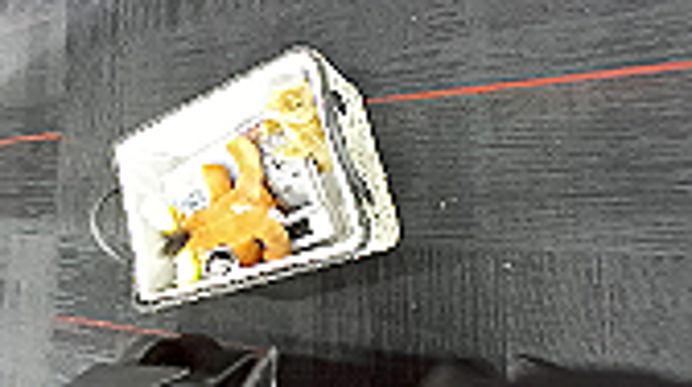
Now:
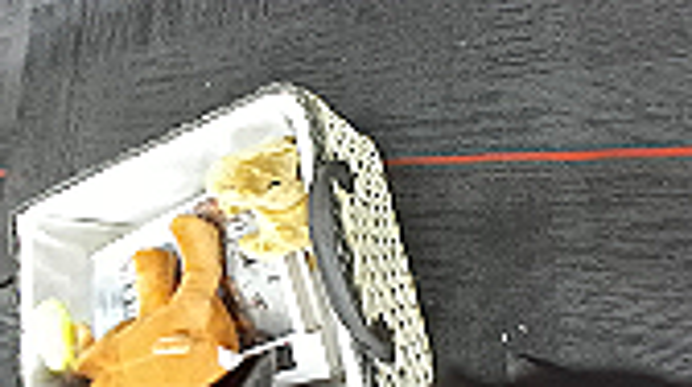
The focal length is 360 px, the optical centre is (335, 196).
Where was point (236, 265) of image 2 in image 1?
[271, 169]
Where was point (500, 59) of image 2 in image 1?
[438, 28]
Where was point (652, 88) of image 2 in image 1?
[528, 43]
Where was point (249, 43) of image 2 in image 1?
[261, 22]
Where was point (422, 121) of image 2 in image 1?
[388, 72]
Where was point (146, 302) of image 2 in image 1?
[215, 193]
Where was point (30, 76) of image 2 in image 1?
[73, 54]
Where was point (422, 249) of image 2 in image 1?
[390, 156]
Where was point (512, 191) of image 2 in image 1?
[445, 114]
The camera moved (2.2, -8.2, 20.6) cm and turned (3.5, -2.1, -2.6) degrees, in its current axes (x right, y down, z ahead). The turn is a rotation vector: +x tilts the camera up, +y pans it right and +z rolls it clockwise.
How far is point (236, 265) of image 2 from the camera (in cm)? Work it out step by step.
In image 1: (271, 169)
Lens distortion: small
With the camera's turn undone = (271, 169) rotated by (-3.5, 2.1, 2.6) degrees = (285, 189)
Shift in y = 189 - 265 = -76 px
Pixels from centre = 189 - 196 = -7 px
Depth = (focal length * move down - pixels from centre * move ahead) / shift = (360 * (-8.2) - (-7) * 20.6) / (-76) = (-2952 - (-144.2)) / (-76) = -2807.8 / (-76) = 36.9 cm
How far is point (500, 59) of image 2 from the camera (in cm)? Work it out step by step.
In image 1: (438, 28)
Lens distortion: small
With the camera's turn undone = (438, 28) rotated by (-3.5, 2.1, 2.6) degrees = (457, 57)
Shift in x = 457 - 500 = -43 px
Pixels from centre = 457 - 335 = 122 px
Depth = (focal length * move right - pixels from centre * move ahead) / shift = (360 * 2.2 - 122 * 20.6) / (-43) = (792 - 2513.2) / (-43) = -1721.2 / (-43) = 40.0 cm
